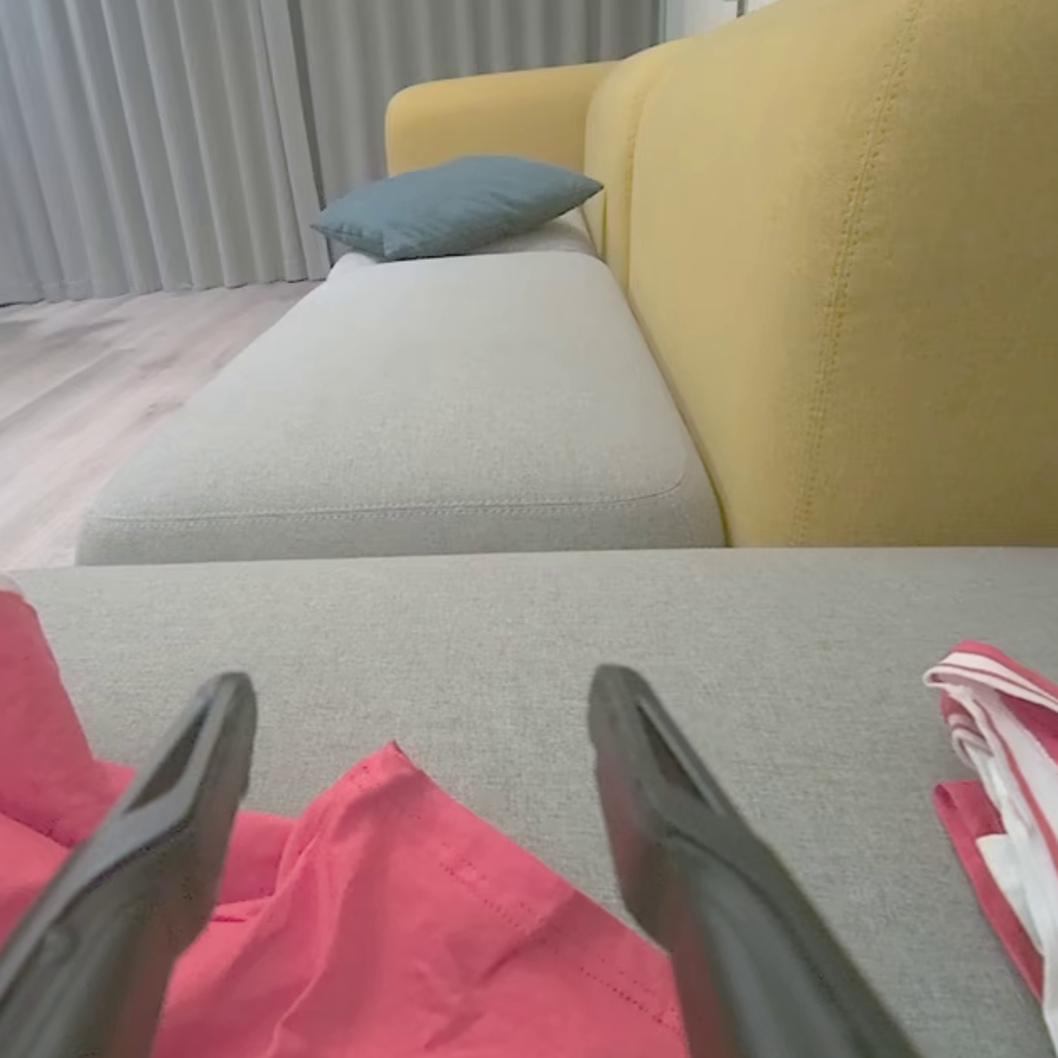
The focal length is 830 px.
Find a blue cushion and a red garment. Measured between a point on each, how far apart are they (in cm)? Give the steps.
Blue cushion: pixel (450, 206), depth ≈ 159.9 cm
Red garment: pixel (420, 1015), depth ≈ 21.3 cm
Difference across the image ≈ 92.3 cm
Depth difference = 159.9 - 21.3 = 138.6 cm
Total distance = sqrt(difference across the image^2 + depth difference^2) = sqrt(92.3^2 + 138.6^2) = 166.5 cm
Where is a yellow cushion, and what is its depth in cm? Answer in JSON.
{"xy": [996, 160], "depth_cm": 44.1}
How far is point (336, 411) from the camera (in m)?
0.775
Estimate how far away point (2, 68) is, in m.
3.364
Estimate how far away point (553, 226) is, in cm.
183.9
